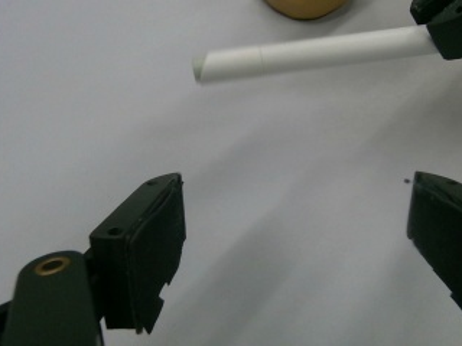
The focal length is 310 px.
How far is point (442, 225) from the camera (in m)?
0.08
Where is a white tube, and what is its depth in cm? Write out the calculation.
Position in the image: (249, 61)
Edge pixels: (194, 69), (430, 38)
Apparent size = sqrt((430 - 194)^2 + (69 - 38)^2) = 238 px
Actual size ≈ 9.9 cm
Depth = focal length * actual size / apparent size = 310 * 9.9 / 238 = 12.9 cm
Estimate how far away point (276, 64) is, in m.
0.13
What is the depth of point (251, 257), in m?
0.14
